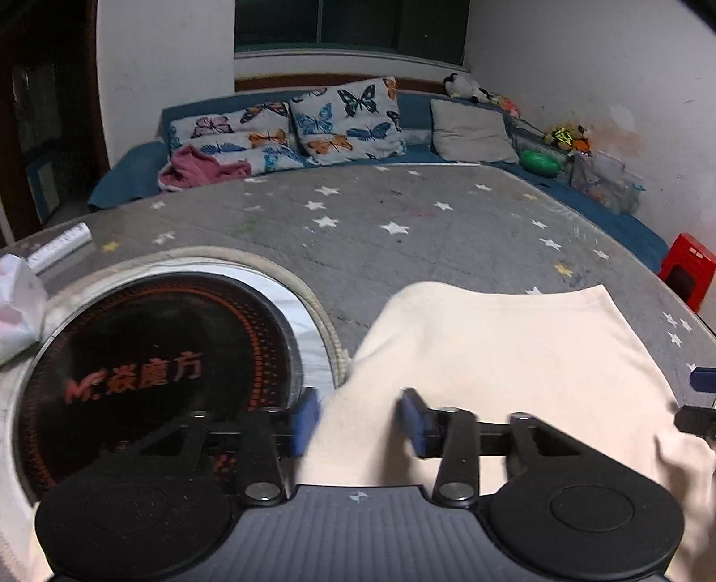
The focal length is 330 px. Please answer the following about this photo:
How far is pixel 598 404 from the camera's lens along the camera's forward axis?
169 millimetres

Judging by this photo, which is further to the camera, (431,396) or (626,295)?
(626,295)

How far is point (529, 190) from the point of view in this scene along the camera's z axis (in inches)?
19.32

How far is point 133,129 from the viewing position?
126.2 centimetres

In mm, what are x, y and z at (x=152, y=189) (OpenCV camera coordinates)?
(-770, -463, 977)

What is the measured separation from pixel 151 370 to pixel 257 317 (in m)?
0.084

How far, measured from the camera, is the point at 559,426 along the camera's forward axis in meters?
0.157

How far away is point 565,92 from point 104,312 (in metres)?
2.612

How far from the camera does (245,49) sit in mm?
1666

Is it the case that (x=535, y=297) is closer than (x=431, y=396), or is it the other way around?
(x=431, y=396)

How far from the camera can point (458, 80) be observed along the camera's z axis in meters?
1.794

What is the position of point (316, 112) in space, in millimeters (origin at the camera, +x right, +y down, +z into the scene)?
(-231, -1055, 1472)

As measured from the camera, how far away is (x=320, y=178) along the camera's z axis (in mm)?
434

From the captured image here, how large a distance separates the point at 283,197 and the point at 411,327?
0.875 ft

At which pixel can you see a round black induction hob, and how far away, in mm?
(152, 381), 176 mm

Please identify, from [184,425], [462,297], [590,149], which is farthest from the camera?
[590,149]

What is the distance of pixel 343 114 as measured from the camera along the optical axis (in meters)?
1.520

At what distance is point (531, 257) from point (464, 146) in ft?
6.000

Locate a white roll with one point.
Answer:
[58, 249]
